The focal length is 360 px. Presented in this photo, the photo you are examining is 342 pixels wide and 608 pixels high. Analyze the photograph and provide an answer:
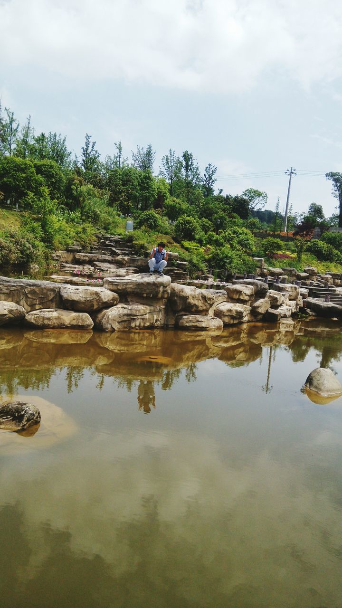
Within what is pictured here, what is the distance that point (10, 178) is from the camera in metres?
16.5

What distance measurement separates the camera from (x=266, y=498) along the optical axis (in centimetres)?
262

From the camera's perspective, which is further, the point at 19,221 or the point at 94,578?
the point at 19,221

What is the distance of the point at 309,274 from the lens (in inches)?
762

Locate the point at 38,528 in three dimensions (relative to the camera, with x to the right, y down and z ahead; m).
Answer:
(-0.80, 1.34, 2.14)

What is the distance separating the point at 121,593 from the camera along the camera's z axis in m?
1.80

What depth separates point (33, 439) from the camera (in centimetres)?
305

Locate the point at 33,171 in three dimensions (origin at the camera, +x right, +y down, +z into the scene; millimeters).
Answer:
(-6601, -6350, 17125)

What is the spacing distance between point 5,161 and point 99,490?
17.8 metres

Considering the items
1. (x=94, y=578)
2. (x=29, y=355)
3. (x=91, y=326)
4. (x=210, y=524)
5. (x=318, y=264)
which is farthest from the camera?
(x=318, y=264)

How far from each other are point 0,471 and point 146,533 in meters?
1.17

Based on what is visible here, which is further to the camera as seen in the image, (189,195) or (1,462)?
(189,195)

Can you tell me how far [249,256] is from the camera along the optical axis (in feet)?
59.8

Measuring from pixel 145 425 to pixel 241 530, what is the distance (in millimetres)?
1410

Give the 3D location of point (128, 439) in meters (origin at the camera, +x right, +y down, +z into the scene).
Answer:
(-0.38, 1.21, 3.20)

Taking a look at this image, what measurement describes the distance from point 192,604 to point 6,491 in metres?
1.37

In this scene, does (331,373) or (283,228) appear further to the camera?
(283,228)

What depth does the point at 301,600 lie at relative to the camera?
188cm

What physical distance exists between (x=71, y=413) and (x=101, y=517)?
1442mm

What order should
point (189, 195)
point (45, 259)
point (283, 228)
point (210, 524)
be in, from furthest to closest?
point (283, 228), point (189, 195), point (45, 259), point (210, 524)

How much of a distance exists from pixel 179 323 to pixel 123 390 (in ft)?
12.6

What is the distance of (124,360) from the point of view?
5480 millimetres

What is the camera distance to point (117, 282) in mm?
7512
